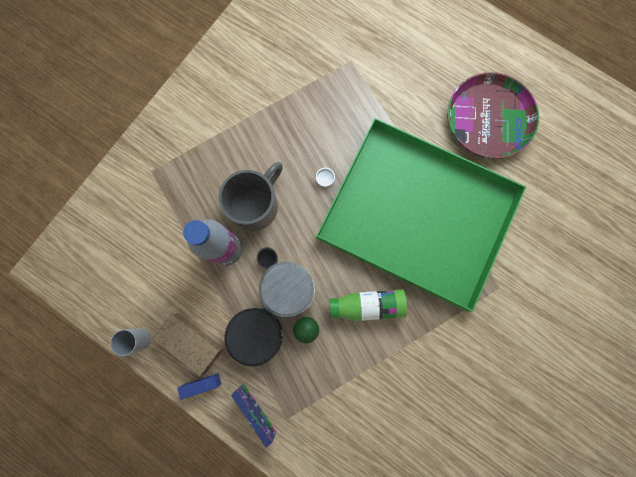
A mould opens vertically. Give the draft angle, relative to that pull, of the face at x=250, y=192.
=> 89 deg
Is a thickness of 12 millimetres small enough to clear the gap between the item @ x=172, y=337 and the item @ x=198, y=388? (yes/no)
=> No
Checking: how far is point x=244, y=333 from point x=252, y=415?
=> 115 millimetres
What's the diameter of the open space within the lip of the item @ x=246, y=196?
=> 74 millimetres
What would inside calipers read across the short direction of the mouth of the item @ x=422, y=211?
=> 211 millimetres
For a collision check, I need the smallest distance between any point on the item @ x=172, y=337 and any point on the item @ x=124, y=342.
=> 14 millimetres
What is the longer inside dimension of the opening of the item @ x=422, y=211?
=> 258 millimetres
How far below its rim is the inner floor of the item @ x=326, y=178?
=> 10 millimetres
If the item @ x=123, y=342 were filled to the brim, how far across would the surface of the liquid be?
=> 35 millimetres
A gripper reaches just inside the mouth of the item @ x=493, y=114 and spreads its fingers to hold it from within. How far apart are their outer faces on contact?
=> 143 millimetres
